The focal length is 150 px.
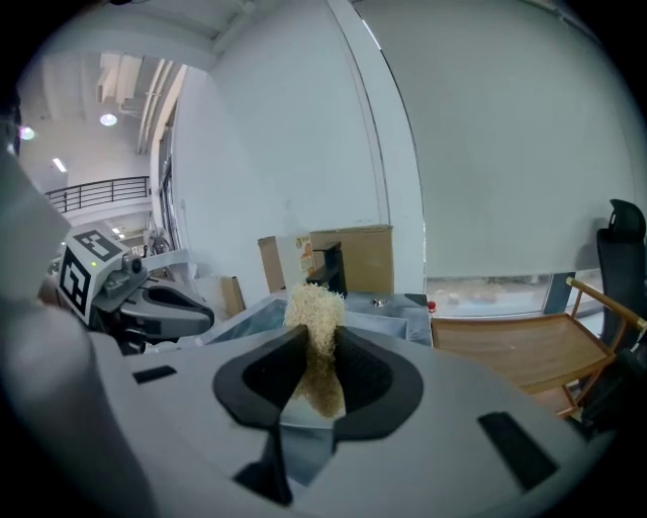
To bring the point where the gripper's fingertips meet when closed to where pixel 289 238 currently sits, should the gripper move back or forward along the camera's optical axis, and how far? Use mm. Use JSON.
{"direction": "forward", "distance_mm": 320}

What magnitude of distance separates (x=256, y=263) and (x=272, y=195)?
0.39 m

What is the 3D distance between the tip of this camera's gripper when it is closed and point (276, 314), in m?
0.45

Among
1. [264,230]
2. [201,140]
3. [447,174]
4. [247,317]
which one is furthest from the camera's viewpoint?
[201,140]

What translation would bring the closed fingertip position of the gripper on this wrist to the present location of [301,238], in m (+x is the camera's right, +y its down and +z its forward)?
(-0.056, -0.100, 0.337)

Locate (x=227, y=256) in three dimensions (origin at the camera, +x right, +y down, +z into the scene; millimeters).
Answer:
(-661, 16, 960)

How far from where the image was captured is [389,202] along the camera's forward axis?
16.16 inches

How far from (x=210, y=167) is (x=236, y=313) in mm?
1089

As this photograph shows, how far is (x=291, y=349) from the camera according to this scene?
0.268 ft

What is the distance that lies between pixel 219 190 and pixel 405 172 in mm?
1058

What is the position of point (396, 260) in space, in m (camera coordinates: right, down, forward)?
(0.222, 0.019, 0.433)

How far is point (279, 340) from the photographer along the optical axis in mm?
79

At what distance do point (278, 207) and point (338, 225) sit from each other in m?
0.29

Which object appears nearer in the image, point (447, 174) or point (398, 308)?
point (398, 308)

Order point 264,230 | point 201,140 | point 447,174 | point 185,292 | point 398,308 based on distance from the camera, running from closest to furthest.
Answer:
point 185,292
point 398,308
point 447,174
point 264,230
point 201,140

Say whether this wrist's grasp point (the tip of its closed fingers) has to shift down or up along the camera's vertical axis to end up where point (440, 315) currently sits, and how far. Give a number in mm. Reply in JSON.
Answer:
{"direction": "down", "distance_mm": 174}

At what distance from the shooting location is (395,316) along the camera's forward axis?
0.33 metres

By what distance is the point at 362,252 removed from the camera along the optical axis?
18.59 inches

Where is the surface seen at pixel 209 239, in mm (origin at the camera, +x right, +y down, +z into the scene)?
(-922, -121, 1073)

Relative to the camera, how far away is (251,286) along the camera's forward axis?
89.2 centimetres

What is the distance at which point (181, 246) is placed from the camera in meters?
1.60

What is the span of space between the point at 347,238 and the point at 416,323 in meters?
0.31

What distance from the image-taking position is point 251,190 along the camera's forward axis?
707 mm

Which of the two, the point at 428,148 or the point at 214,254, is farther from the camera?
the point at 214,254

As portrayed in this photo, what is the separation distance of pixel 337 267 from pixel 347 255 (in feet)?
0.34

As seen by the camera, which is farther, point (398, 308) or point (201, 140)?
point (201, 140)

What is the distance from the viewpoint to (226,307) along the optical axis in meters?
1.05
